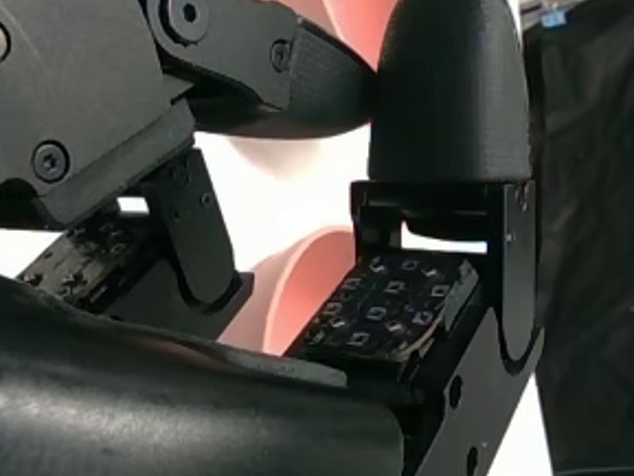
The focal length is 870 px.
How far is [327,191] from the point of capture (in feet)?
1.334

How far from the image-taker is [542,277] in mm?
987

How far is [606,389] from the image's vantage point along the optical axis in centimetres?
89.3

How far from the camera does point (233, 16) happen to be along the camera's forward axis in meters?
0.105

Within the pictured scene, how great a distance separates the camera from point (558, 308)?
0.958 m

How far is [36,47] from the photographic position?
83 mm
